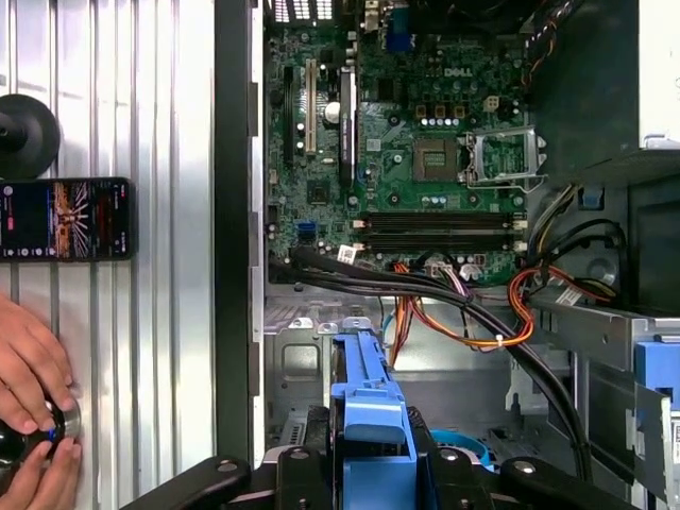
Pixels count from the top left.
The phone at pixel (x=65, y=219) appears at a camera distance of 39.8 cm.
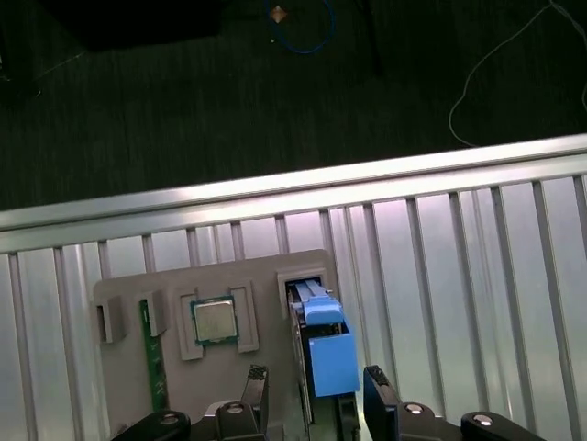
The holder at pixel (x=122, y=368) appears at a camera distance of 30.5 cm.
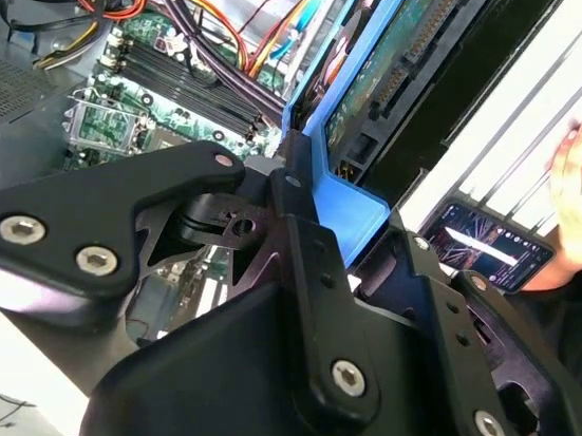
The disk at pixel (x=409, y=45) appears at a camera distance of 11.6 cm.
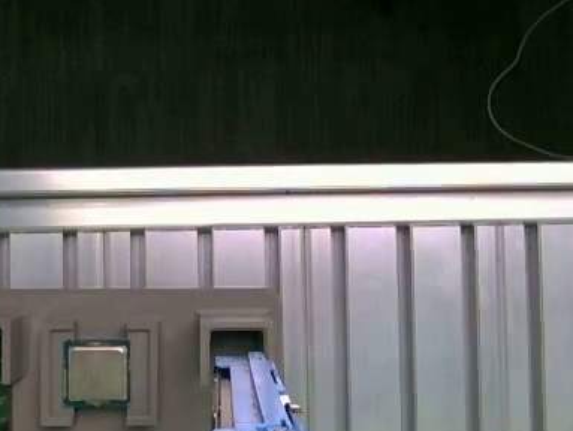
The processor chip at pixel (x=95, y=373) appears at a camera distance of 31.3 cm.
